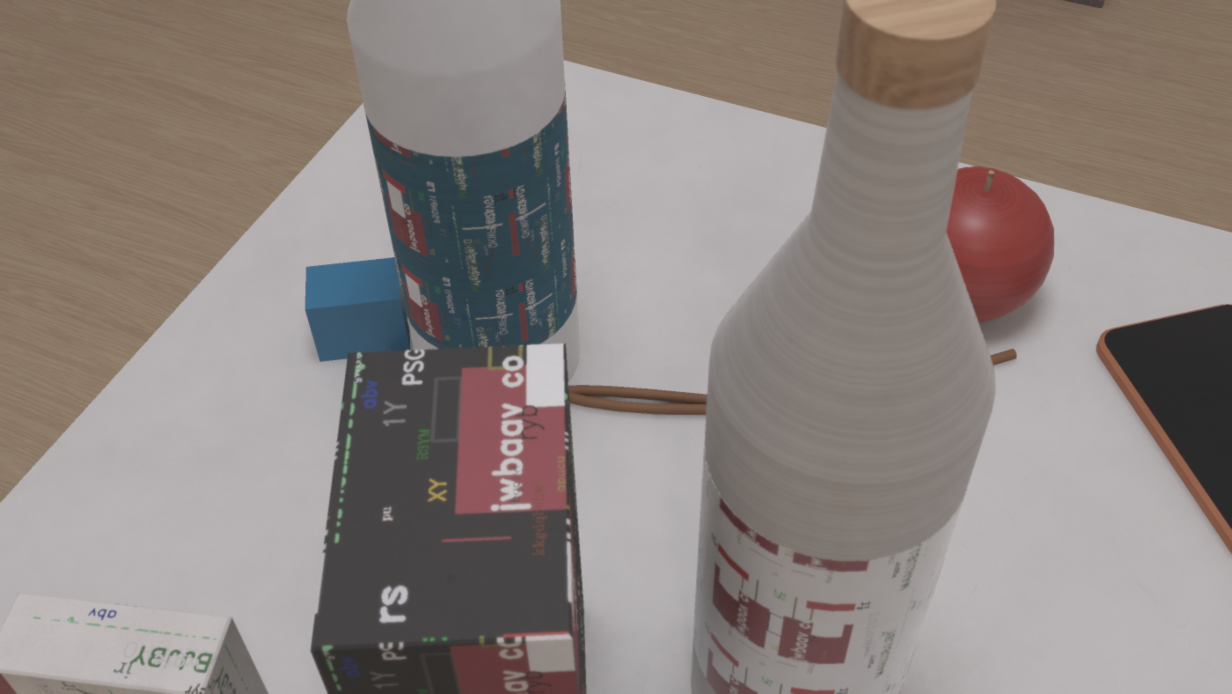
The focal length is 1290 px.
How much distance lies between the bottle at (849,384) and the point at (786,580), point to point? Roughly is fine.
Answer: 3 inches
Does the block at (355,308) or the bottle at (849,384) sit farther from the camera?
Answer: the block
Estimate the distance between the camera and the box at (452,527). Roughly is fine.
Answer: 14 inches
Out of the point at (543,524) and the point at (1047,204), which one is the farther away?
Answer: the point at (1047,204)
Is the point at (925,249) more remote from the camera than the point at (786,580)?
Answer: no
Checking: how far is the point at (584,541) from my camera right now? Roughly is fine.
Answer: 21 inches
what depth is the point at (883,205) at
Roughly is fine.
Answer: 11 inches
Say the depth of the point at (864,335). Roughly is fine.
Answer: 12 inches
